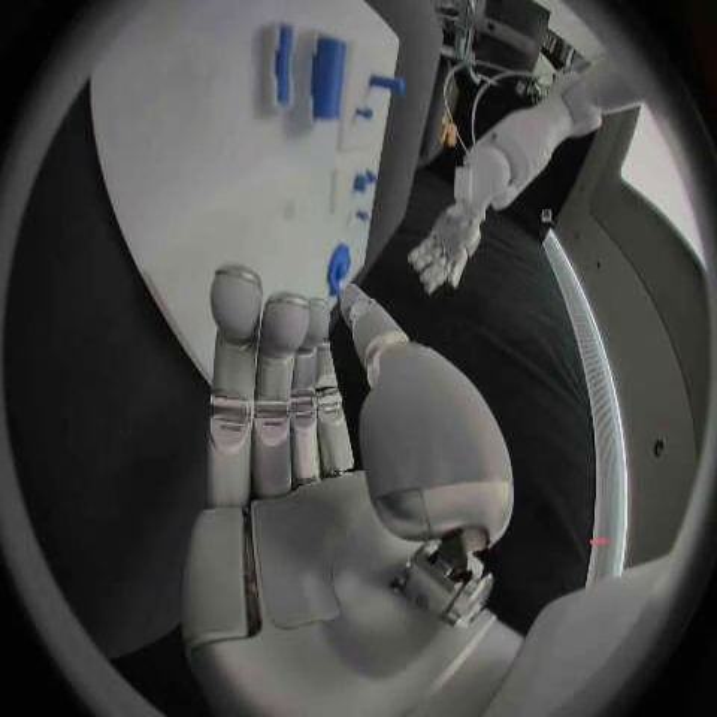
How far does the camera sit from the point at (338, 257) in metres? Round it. The depth is 0.29 metres.
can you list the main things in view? two robot hands, a white board, blue parts, black cloth
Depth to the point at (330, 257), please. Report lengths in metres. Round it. The depth is 0.29 metres.
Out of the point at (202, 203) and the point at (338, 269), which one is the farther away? I think the point at (338, 269).
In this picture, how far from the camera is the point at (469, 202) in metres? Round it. The camera is 0.28 metres from the point at (469, 202).
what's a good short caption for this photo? robot hand beside a white board with blue pieces
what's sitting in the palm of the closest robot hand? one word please nothing
